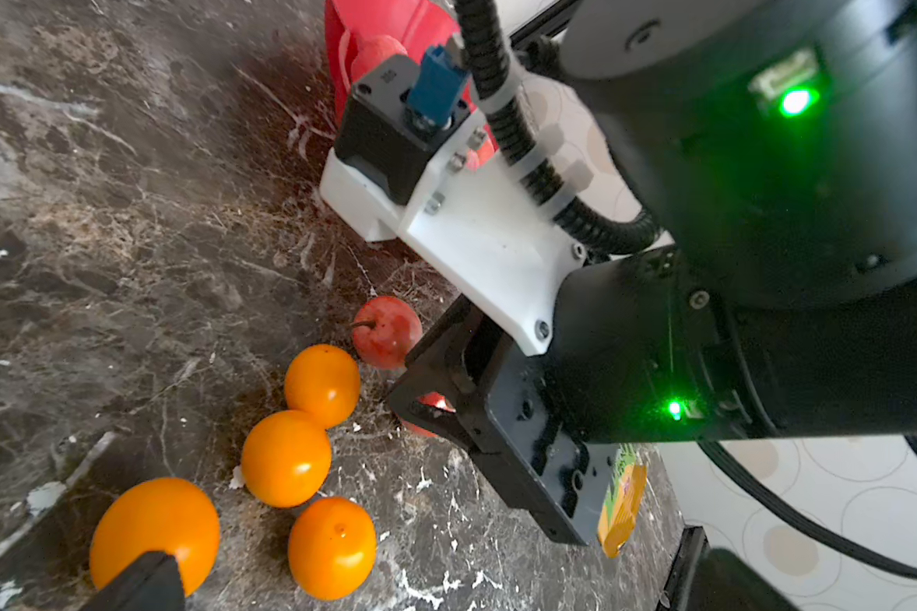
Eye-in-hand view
Looking at this frame, how far are the fingertips from the orange fruit @ column 152, row 533?
(a) 5cm
(b) 2cm
(c) 9cm
(c) 9cm
